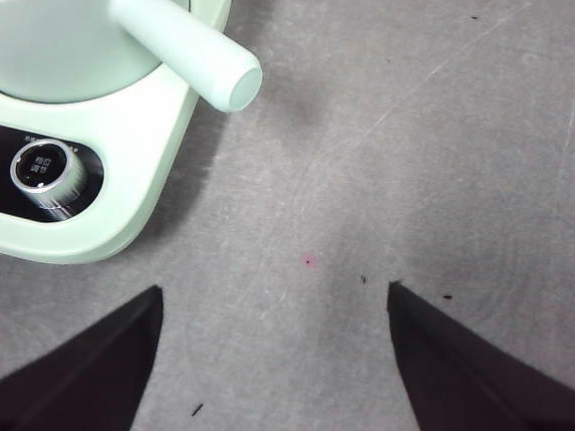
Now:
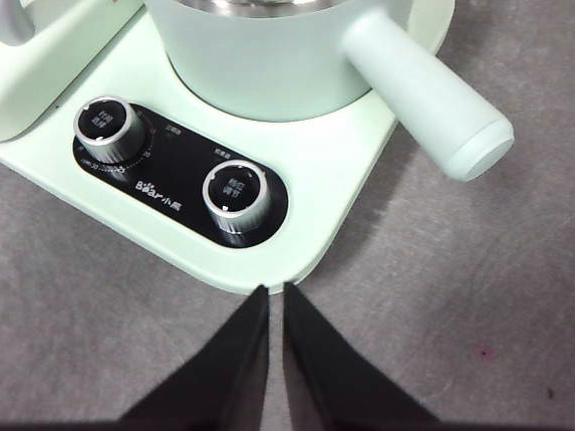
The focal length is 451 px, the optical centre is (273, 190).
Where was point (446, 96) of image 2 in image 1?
[197, 44]
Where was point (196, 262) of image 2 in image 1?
[21, 243]
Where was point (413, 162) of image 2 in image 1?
[230, 120]
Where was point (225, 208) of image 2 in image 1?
[38, 186]
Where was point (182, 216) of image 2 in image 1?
[1, 205]
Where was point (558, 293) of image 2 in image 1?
[359, 200]
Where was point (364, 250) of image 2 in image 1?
[198, 203]
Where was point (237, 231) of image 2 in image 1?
[56, 205]
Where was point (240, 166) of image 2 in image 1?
[43, 144]
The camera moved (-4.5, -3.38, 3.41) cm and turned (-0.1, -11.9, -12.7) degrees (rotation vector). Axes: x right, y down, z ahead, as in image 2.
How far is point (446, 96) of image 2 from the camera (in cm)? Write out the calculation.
In image 1: (197, 44)
Lens distortion: small
Corrected for the turn = (197, 44) rotated by (0.1, 11.9, 12.7) degrees = (324, 41)
Disparity in x = 324 - 446 = -122 px
Pixels from centre = 324 - 273 = 51 px
Depth = (focal length * move right - pixels from centre * move ahead) / disparity = (451 * (-4.5) - 51 * 3.41) / (-122) = (-2029.5 - 173.91) / (-122) = -2203.41 / (-122) = 18.1 cm
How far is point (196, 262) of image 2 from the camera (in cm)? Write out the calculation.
In image 1: (21, 243)
Lens distortion: small
Corrected for the turn = (21, 243) rotated by (0.1, 11.9, 12.7) degrees = (127, 196)
Disparity in x = 127 - 196 = -69 px
Pixels from centre = 127 - 273 = -146 px
Depth = (focal length * move right - pixels from centre * move ahead) / disparity = (451 * (-4.5) - (-146) * 3.41) / (-69) = (-2029.5 - (-497.86)) / (-69) = -1531.64 / (-69) = 22.2 cm
